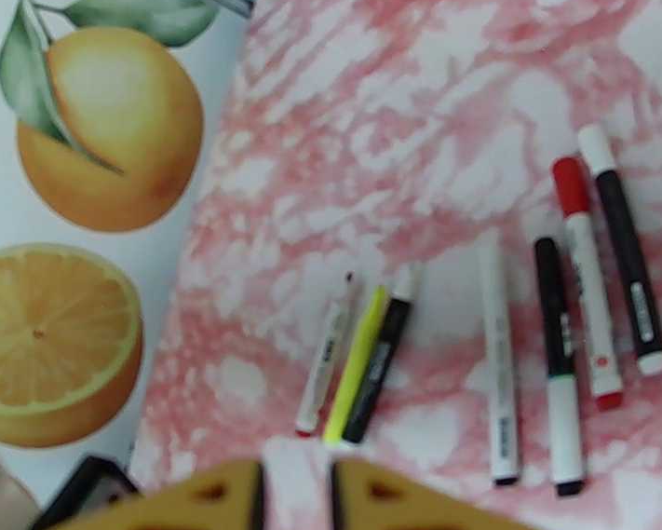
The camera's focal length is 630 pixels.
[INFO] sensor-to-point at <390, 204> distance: 0.469 meters.
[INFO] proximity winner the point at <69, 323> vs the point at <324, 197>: The point at <324, 197>.
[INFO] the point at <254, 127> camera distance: 0.688 meters.
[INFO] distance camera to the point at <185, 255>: 0.741 meters.
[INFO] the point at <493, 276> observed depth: 0.359 meters.
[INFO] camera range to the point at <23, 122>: 0.699 meters.
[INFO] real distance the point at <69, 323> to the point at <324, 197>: 0.413 meters.
